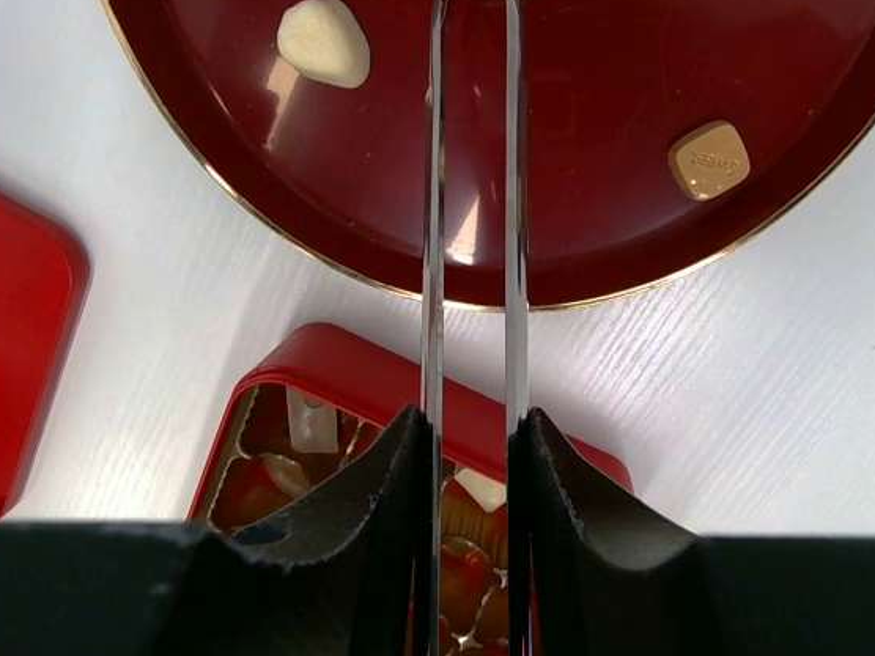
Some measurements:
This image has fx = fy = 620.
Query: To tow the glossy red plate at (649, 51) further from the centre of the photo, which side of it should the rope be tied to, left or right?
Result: Right.
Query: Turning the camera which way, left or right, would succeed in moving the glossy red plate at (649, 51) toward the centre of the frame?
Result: Right.
